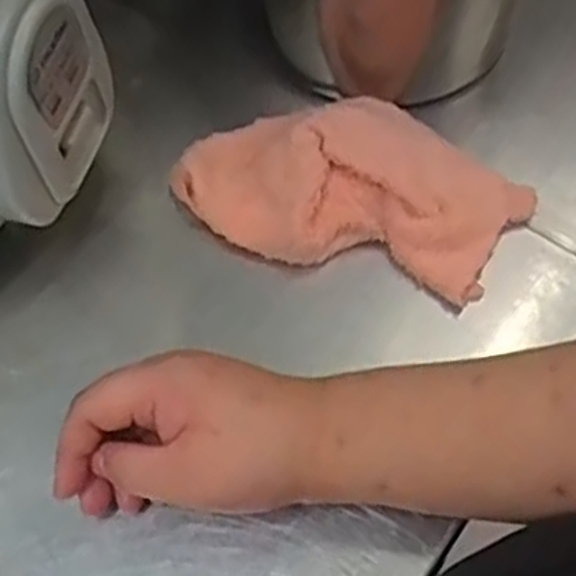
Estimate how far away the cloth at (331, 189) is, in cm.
48.7
